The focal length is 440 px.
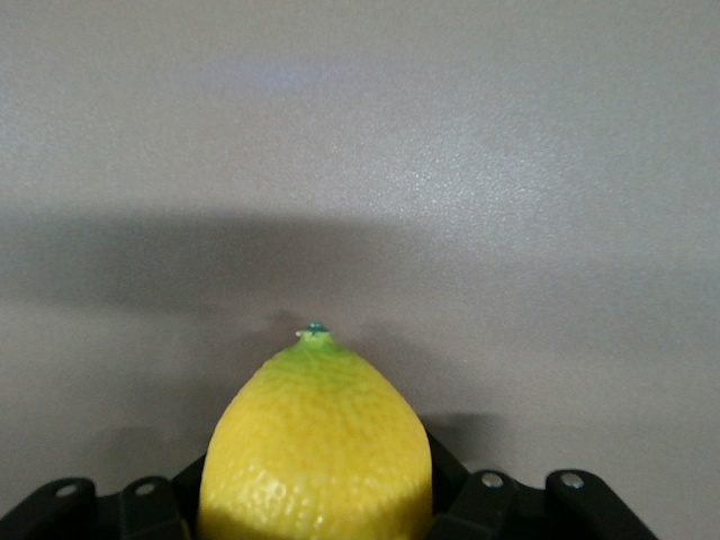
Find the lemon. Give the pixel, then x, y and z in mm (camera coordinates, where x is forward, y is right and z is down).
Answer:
(315, 444), at (89, -10, 36)

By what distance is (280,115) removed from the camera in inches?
5.33

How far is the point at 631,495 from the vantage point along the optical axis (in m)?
0.154

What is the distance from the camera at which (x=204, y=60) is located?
0.133 m

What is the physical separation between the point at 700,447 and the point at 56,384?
22.2cm

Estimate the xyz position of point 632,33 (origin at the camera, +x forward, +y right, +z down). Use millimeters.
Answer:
(136, 85, -76)

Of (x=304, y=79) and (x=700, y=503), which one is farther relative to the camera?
(x=700, y=503)

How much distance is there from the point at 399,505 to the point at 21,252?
0.137 m

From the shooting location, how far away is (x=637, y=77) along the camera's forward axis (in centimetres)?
13.8

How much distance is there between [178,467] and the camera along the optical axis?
147mm

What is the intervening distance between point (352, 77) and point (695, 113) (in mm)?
112

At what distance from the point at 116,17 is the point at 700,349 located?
0.716ft

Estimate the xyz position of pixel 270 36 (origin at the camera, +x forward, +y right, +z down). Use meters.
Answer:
(0.133, -0.028, -0.072)

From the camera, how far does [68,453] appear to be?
14.5 cm

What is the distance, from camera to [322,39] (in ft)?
0.438

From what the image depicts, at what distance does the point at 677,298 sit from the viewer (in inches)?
5.77
